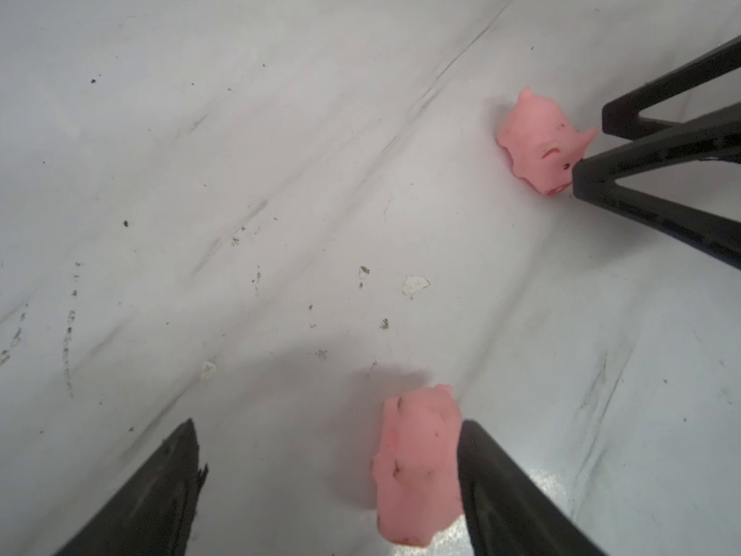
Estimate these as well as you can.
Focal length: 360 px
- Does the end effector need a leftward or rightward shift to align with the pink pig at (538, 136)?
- right
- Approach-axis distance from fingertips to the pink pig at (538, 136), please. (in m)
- about 0.109 m
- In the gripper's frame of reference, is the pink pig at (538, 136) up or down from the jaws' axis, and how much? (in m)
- up by 0.053 m
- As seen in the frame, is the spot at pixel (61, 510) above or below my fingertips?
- below
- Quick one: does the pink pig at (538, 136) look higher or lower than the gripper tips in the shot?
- higher
